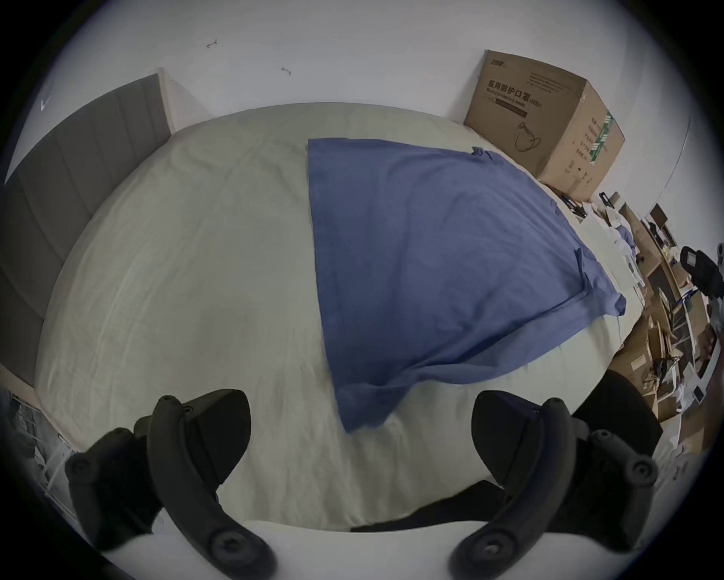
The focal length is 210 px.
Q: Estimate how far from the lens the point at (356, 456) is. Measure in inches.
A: That's 4.9 inches.
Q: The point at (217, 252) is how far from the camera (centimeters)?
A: It's about 20.4 centimeters away.
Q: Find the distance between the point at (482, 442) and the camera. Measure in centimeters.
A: Looks like 6.7 centimeters.
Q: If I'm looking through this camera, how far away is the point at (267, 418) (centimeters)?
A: Approximately 13.2 centimeters.
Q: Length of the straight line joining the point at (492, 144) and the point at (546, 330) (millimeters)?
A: Estimated: 945 millimeters.
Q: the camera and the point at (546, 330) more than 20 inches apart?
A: No.
